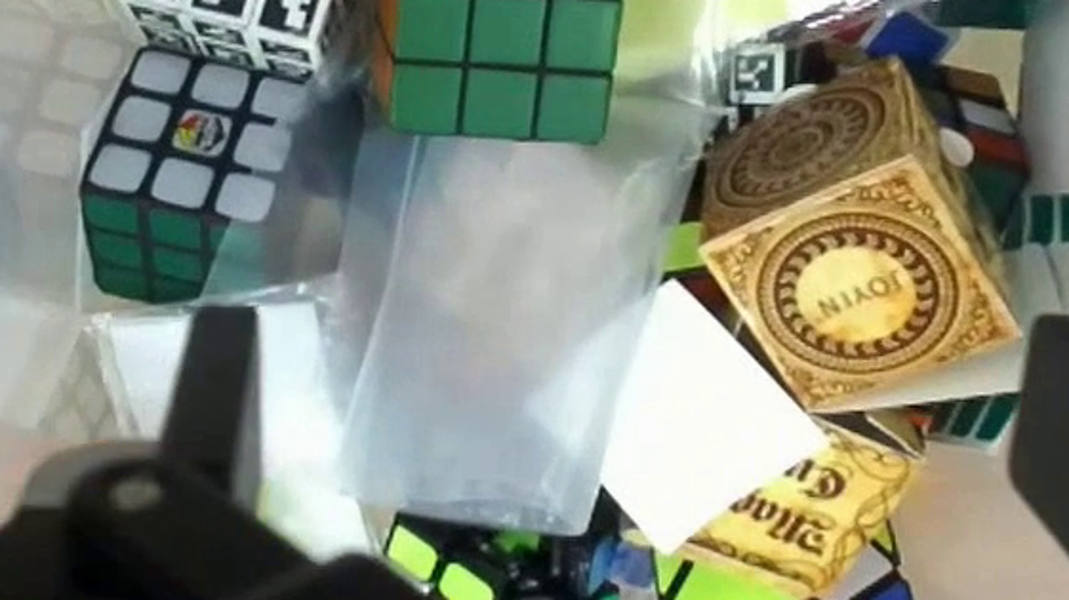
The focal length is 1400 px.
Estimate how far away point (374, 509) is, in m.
0.417
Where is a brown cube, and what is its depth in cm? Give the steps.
Location: (850, 244)
Endpoints: (778, 106), (912, 374)
Span in pixels = √((912 − 778)² + (374 − 106)²) = 300 px
Physical span ≈ 7.9 cm
Depth = focal length × physical span ÷ span in pixels = 1400 × 7.9 ÷ 300 = 36.9 cm
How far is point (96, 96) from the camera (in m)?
0.376
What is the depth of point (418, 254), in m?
0.383
